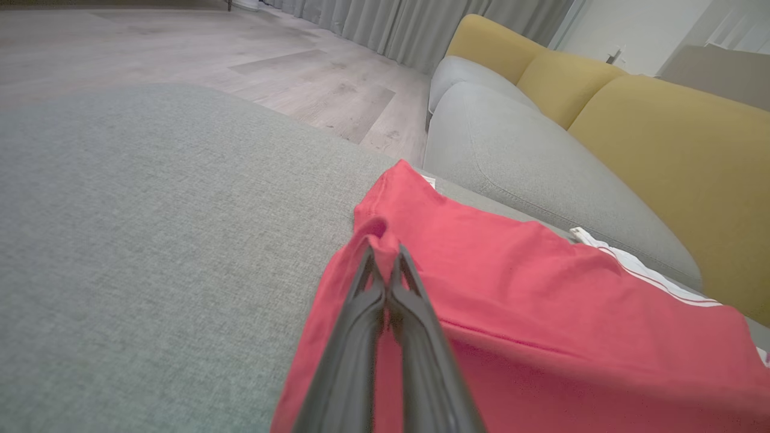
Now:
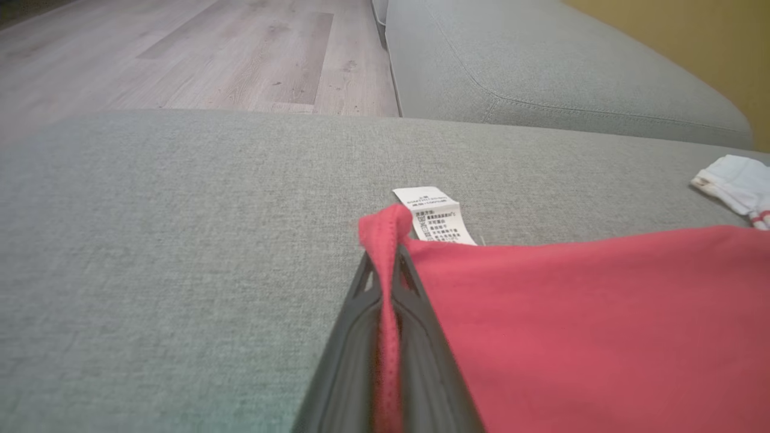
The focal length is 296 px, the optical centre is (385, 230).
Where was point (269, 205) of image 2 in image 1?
[307, 168]
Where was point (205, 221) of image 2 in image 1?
[268, 160]
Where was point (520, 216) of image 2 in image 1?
[456, 229]
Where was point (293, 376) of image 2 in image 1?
[292, 236]
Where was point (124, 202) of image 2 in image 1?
[224, 135]
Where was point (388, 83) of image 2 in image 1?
[420, 157]
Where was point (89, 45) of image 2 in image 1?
[194, 45]
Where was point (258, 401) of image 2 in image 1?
[270, 237]
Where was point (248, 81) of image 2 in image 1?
[308, 116]
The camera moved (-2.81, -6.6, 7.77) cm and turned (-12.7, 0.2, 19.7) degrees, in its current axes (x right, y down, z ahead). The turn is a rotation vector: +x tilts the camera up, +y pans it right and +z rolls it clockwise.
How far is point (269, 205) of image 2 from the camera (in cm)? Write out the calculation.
Same point in image 1: (307, 168)
Lens distortion: small
Corrected for the turn = (307, 168) rotated by (12.7, -0.2, -19.7) degrees = (272, 130)
Parallax in y = 130 - 205 = -75 px
Pixels from centre = 130 - 230 = -100 px
Depth = (focal length * move down - pixels from centre * move ahead) / parallax = (296 * (-6.6) - (-100) * 7.77) / (-75) = (-1953.6 - (-777)) / (-75) = -1176.6 / (-75) = 15.7 cm
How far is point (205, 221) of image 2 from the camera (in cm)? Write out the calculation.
Same point in image 1: (268, 160)
Lens distortion: small
Corrected for the turn = (268, 160) rotated by (12.7, -0.2, -19.7) degrees = (230, 135)
Parallax in y = 135 - 221 = -86 px
Pixels from centre = 135 - 230 = -95 px
Depth = (focal length * move down - pixels from centre * move ahead) / parallax = (296 * (-6.6) - (-95) * 7.77) / (-86) = (-1953.6 - (-738.15)) / (-86) = -1215.45 / (-86) = 14.1 cm
